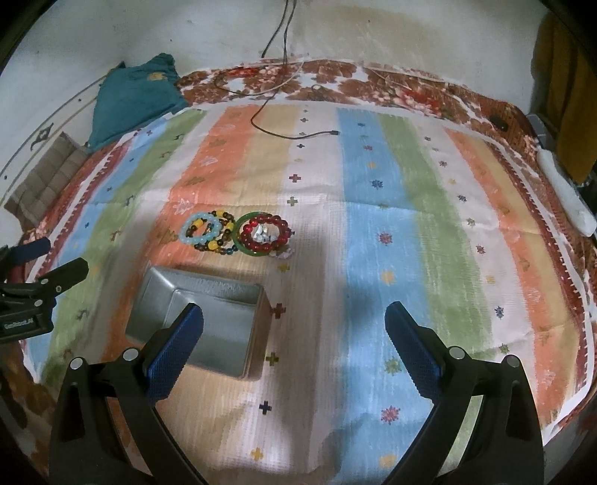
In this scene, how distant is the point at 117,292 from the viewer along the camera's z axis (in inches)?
10.28

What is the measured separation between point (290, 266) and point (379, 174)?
24.5 centimetres

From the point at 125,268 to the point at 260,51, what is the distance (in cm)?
95.5

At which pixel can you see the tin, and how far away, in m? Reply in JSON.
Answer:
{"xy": [224, 306], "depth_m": 0.258}

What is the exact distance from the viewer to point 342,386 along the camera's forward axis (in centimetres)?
20.7

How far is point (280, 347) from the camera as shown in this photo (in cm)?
23.7

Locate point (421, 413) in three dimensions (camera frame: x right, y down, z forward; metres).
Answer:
(0.138, 0.189, 0.177)

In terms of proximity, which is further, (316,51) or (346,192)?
(316,51)

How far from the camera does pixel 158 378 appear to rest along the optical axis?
0.061 m

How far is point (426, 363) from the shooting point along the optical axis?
6.7 centimetres

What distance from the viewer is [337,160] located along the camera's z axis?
415mm

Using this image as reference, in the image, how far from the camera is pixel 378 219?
0.329 metres

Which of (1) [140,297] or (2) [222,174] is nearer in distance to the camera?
(1) [140,297]

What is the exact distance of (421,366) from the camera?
71mm

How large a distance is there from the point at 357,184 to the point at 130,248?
402mm

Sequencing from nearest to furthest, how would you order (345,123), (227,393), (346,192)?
(227,393) < (346,192) < (345,123)

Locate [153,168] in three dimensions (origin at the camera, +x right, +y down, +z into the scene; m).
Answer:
(-0.332, -0.176, 0.432)

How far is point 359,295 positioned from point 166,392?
0.789 feet
